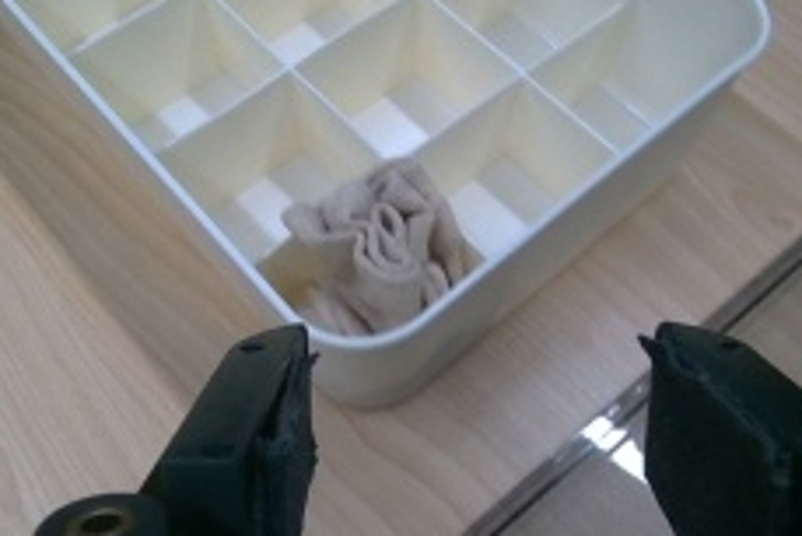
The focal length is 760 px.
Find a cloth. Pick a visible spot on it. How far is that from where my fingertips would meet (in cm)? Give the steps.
Where the fingertips would meet: pixel (475, 373), depth ≈ 11.2 cm
Cloth: pixel (376, 232), depth ≈ 23.3 cm
Ahead = object depth - fingertip depth = 23.3 - 11.2 = 12.1 cm
Right of the fingertips ≈ -2.1 cm
Down from the fingertips ≈ -3.6 cm
Distance = √(ahead² + right² + down²) = √(12.1² + (-2.1)² + (-3.6)²) = 12.8 cm
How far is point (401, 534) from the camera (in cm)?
25.9
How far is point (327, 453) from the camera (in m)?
0.270
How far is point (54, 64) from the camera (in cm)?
25.2
